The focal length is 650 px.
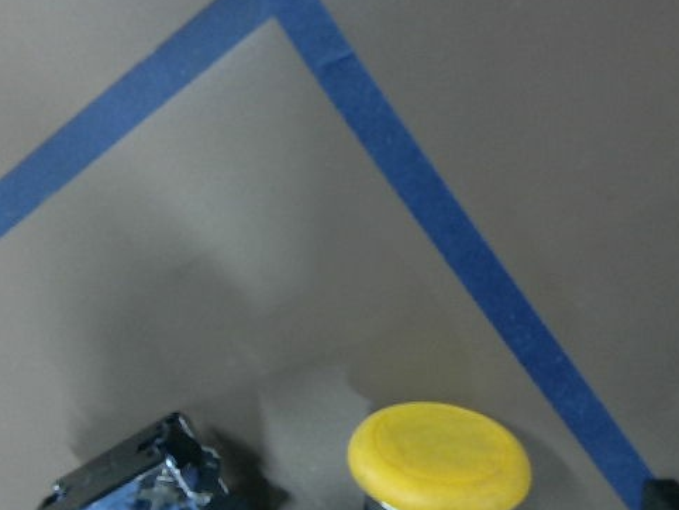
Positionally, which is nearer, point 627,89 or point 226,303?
point 627,89

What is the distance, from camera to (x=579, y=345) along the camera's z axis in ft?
0.498

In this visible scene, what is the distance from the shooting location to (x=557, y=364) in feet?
0.503

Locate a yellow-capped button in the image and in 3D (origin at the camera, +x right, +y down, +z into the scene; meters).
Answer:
(440, 459), at (0.021, 0.043, 0.135)

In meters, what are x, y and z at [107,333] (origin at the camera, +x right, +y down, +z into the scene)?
(-0.057, 0.019, 0.164)

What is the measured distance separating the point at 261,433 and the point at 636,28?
12.8 centimetres

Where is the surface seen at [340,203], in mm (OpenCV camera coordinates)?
(0, -12, 151)

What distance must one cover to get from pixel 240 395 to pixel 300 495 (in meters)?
0.031

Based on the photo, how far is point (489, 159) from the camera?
0.476 feet

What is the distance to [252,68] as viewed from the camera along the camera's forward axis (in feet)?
0.483

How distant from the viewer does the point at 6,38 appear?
0.499ft

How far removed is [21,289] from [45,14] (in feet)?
0.211

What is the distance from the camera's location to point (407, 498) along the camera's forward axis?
0.422 feet

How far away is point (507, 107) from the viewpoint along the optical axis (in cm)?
14.2

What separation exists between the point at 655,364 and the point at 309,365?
8.3 cm

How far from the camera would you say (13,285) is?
0.540 feet
